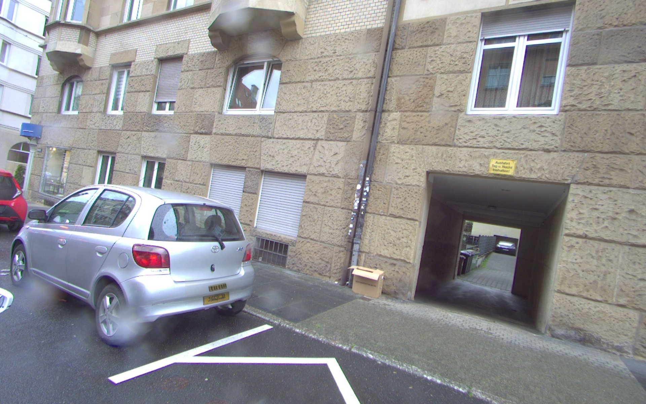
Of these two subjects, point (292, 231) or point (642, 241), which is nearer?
point (642, 241)

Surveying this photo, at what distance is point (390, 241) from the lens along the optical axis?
6379 mm

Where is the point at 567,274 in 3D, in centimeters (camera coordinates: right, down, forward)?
(367, 92, 501)

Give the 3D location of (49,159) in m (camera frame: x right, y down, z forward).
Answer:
(-12.34, -2.21, 14.91)

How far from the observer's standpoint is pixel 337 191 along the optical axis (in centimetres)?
707

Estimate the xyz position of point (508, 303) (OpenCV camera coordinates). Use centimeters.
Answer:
(580, 279, 1046)

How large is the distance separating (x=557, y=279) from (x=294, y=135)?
18.9 ft

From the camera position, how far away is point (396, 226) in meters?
6.38

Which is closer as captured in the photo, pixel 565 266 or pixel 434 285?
pixel 565 266

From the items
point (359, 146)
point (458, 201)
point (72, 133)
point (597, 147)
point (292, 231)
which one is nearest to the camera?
point (597, 147)

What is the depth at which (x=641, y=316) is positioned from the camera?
15.0 feet

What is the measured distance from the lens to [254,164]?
8349 mm

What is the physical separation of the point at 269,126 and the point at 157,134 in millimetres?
4584

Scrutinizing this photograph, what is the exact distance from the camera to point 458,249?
14.4 metres

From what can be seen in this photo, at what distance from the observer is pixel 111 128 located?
1204 centimetres

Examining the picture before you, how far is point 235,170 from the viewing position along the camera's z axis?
890 centimetres

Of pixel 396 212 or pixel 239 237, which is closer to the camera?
pixel 239 237

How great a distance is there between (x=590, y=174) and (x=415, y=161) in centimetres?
264

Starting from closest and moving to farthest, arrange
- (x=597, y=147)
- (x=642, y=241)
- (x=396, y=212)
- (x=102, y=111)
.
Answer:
(x=642, y=241) < (x=597, y=147) < (x=396, y=212) < (x=102, y=111)

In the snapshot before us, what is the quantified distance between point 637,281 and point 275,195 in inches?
263

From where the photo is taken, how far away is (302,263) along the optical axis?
24.2 ft

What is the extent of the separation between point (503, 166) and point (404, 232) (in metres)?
1.98

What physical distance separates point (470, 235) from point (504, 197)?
33.0 meters
